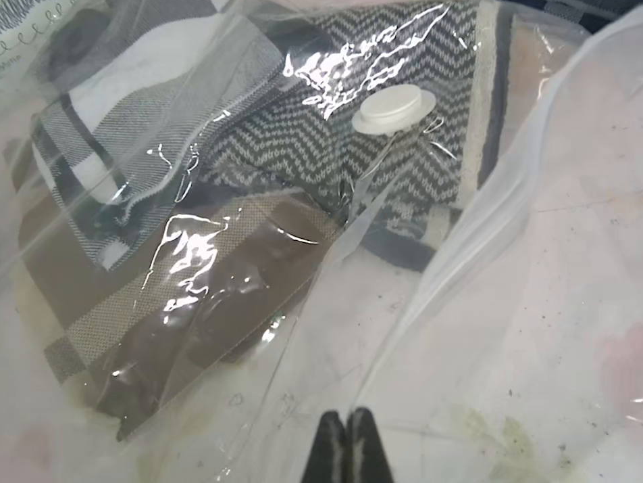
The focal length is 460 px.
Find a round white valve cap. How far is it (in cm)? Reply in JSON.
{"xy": [397, 105], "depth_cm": 32.8}
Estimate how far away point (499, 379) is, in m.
0.286
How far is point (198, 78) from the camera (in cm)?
37.9
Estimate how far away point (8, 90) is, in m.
0.506
